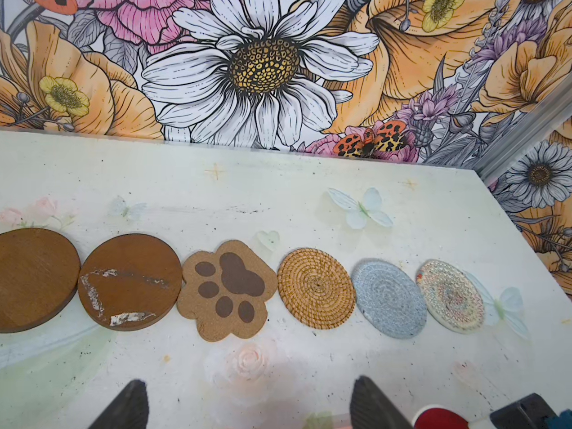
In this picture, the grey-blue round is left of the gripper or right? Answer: Right.
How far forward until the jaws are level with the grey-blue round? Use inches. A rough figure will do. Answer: 10 inches.
